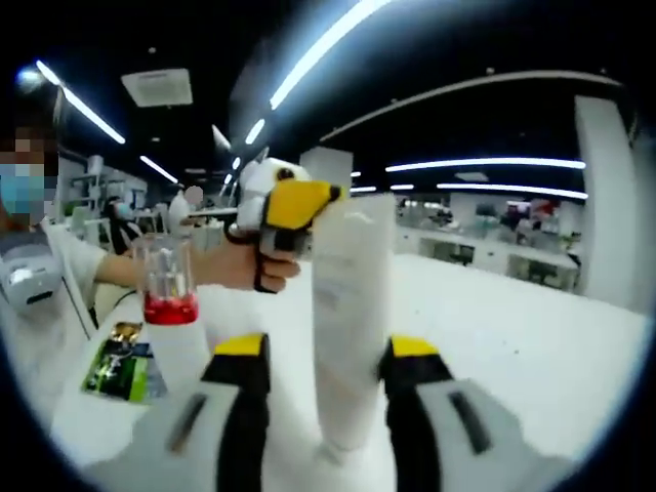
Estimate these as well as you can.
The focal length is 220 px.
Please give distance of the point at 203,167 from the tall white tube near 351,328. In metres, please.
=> Roughly 6.29 m.
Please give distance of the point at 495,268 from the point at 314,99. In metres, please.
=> Roughly 3.37 m.
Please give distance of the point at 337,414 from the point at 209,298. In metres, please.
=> Roughly 0.39 m.
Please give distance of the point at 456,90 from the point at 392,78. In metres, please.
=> Roughly 0.89 m.
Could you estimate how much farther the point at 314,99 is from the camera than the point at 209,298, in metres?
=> Roughly 2.47 m.
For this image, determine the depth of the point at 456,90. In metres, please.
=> Roughly 1.88 m.
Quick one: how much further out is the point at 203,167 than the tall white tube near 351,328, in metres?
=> Roughly 4.84 m.
